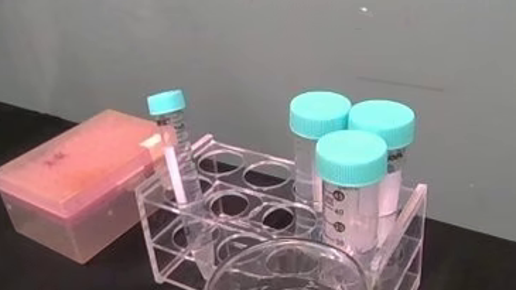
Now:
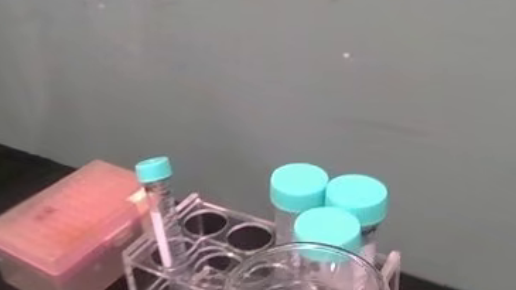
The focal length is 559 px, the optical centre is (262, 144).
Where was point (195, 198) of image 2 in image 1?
[210, 139]
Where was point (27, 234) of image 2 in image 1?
[37, 178]
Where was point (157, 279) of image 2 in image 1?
[172, 220]
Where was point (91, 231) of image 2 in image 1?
[102, 174]
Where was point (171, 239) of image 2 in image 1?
[186, 177]
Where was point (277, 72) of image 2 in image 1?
[292, 31]
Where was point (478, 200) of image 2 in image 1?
[501, 157]
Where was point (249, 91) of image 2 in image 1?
[263, 51]
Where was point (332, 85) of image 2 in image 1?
[349, 42]
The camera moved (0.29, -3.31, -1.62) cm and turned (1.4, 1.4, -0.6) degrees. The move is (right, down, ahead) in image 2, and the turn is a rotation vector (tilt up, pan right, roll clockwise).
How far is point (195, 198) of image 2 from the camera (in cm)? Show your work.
Same point in image 1: (210, 139)
Lens distortion: small
With the camera's turn undone = (210, 139) rotated by (-1.4, -1.4, 0.6) degrees = (196, 152)
Disparity in y = 152 - 198 = -46 px
Pixels from centre = 152 - 144 = 8 px
Depth = (focal length × move down - pixels from centre × move ahead) / disparity = (559 × (-3.31) - 8 × (-1.62)) / (-46) = (-1850.29 - (-12.96)) / (-46) = -1837.33 / (-46) = 39.9 cm
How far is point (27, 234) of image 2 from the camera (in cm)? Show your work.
Same point in image 1: (37, 178)
Lens distortion: small
With the camera's turn undone = (37, 178) rotated by (-1.4, -1.4, 0.6) degrees = (20, 190)
Disparity in y = 190 - 234 = -44 px
Pixels from centre = 190 - 144 = 46 px
Depth = (focal length × move down - pixels from centre × move ahead) / disparity = (559 × (-3.31) - 46 × (-1.62)) / (-44) = (-1850.29 - (-74.52)) / (-44) = -1775.77 / (-44) = 40.4 cm
